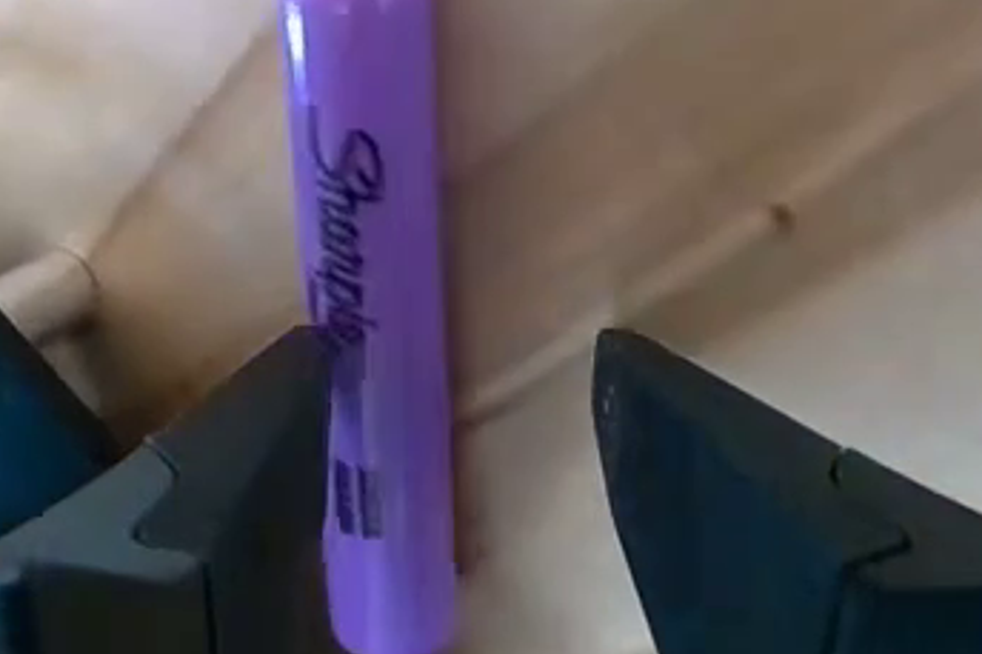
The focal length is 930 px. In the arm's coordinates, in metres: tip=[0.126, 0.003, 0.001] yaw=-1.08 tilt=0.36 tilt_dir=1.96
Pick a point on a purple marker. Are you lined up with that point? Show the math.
Purple marker: at (392, 538)
Going straight down, the gripper lands at: (501, 340)
Gap right in the picture: about -0.010 m
Gap up in the picture: about -0.023 m
Picture right, in the arm's axes = (cos(yaw), sin(yaw)) = (cos(-1.08), sin(-1.08)) = (0.471, -0.882)
Picture up, in the arm's axes = (-sin(yaw), cos(yaw)) = (0.882, 0.471)
Move = gap right * picture right + gap up * picture up = -0.010 * (0.471, -0.882) + (-0.023) * (0.882, 0.471) = (-0.025, -0.002) m
Goal = tip + move = (0.126, 0.003) + (-0.025, -0.002) = (0.101, 0.001) m
Length of the move = sqrt((-0.025)^2 + (-0.002)^2) = 0.025 m
Lined up (within 0.02 m)? 0.025 >= 0.02, so no
